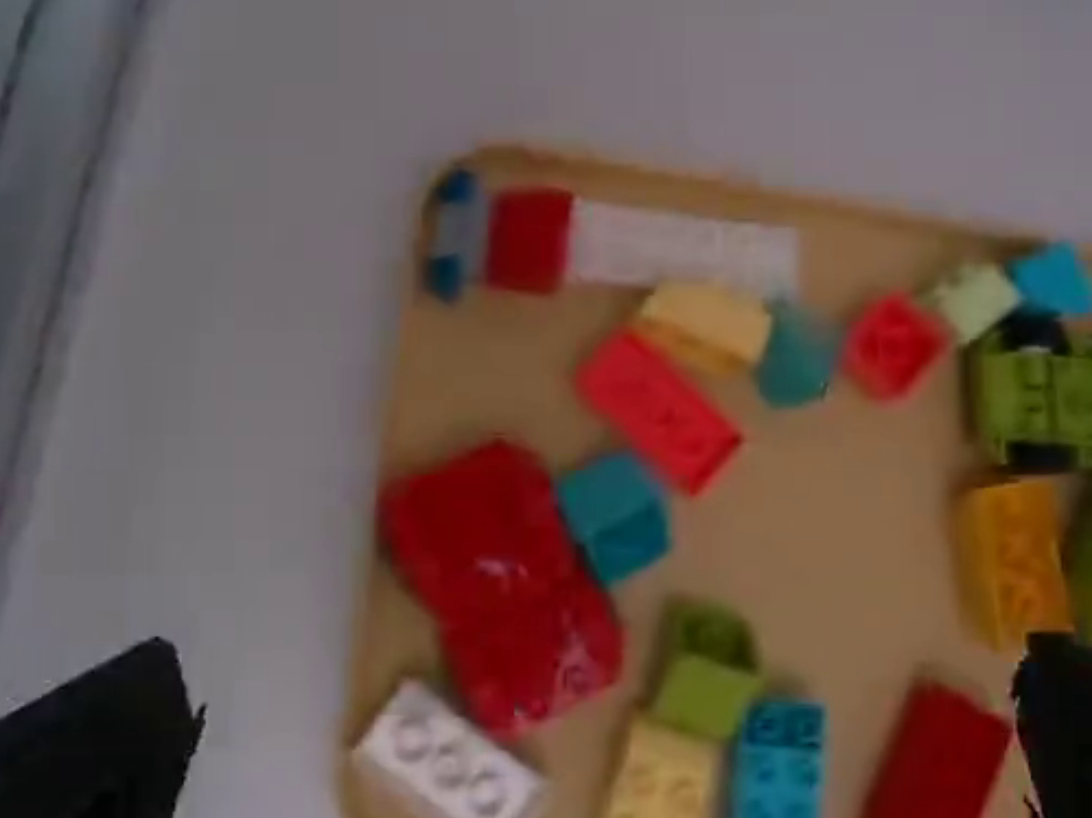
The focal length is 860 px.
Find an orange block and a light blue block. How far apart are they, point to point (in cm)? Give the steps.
Orange block: at (1016, 561), depth ≈ 33.6 cm
Light blue block: at (777, 790), depth ≈ 30.4 cm
Offset across the image ≈ 12.6 cm
Depth offset = 33.6 - 30.4 = 3.2 cm
Distance = sqrt(offset across the image^2 + depth offset^2) = sqrt(12.6^2 + 3.2^2) = 13.0 cm
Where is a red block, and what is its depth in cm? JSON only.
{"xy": [933, 781], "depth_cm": 31.2}
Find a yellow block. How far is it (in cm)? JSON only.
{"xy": [659, 790], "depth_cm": 29.8}
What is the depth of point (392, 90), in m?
0.341
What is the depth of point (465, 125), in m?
0.345
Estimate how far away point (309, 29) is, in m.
0.339
